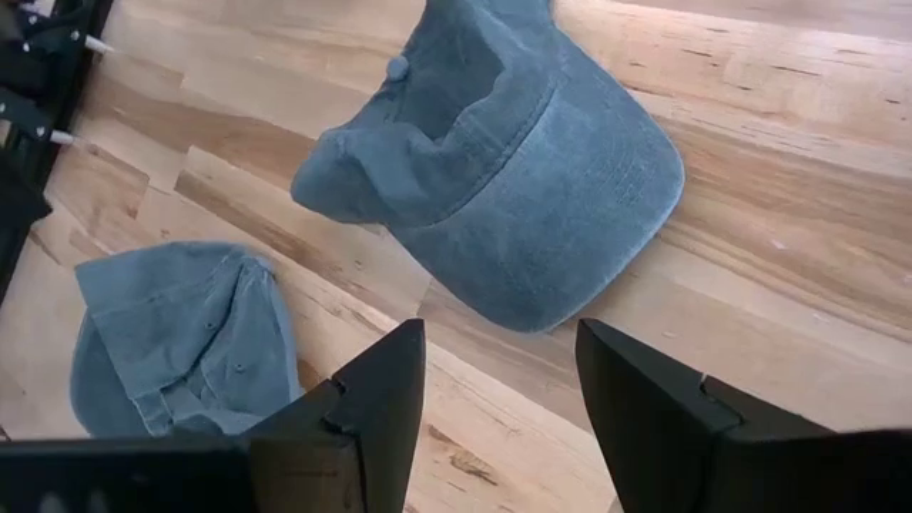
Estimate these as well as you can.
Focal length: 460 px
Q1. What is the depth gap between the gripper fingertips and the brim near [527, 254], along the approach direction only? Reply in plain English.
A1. Moving straight along its axis, the tool tip reaches the level of the brim near [527, 254] after 11.4 cm.

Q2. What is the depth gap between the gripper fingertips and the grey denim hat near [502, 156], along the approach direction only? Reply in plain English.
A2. Moving straight along its axis, the tool tip reaches the level of the grey denim hat near [502, 156] after 13.1 cm.

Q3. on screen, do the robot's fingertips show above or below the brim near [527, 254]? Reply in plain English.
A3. In the image, the robot's fingertips are below the brim near [527, 254].

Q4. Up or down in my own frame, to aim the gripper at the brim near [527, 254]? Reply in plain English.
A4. In gripper coordinates, the vertical direction toward the brim near [527, 254] is down.

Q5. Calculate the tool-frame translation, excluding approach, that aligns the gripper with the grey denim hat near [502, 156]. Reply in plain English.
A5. The in-plane displacement from the gripper axis to the grey denim hat near [502, 156] amounts to 0.7 cm to the right and 2.4 cm up.

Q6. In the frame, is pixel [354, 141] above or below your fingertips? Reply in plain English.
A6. Pixel [354, 141] appears above the fingertips in the frame.

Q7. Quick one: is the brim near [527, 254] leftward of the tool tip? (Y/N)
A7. N

